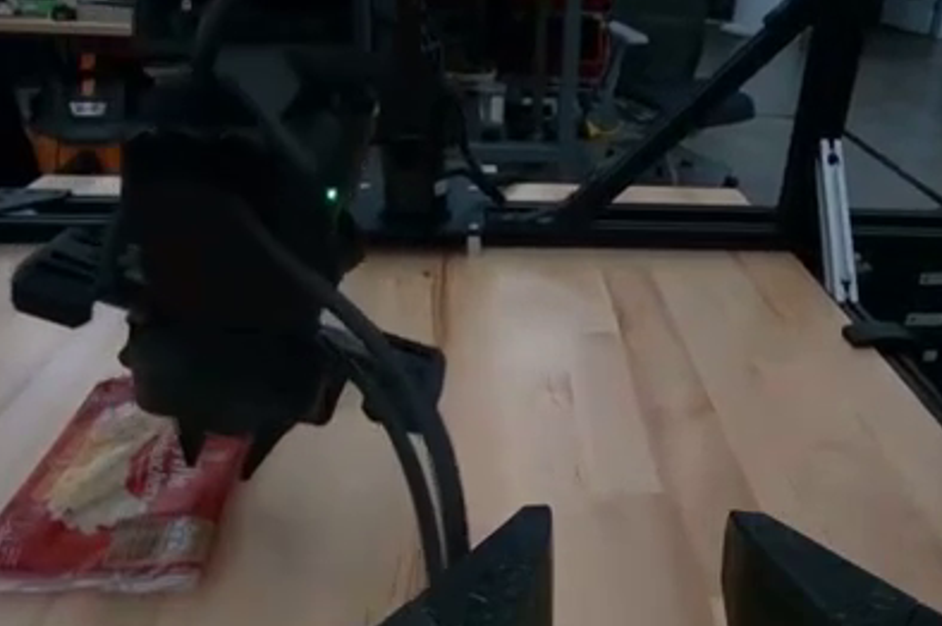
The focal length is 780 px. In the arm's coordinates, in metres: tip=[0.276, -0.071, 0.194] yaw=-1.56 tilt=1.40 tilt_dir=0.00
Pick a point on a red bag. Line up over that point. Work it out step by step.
Red bag: at (104, 526)
Where the gripper would land: below the image
Error right in the image ≈ -0.228 m
Error up in the image ≈ 0.210 m
Image right, in the arm's axes = (cos(yaw), sin(yaw)) = (cos(-1.56), sin(-1.56)) = (0.011, -1.000)
Image up, in the arm's axes = (-sin(yaw), cos(yaw)) = (1.000, 0.011)
Move = error right × image right + error up × image up = -0.228 × (0.011, -1.000) + 0.210 × (1.000, 0.011) = (0.207, 0.230) m
New position = tip + move = (0.276, -0.071) + (0.207, 0.230) = (0.483, 0.159) m
Length of the move = √(0.207² + 0.230²) = 0.309 m
Lined up to begin with (within 0.02 m)? 0.309 ≥ 0.02, so no
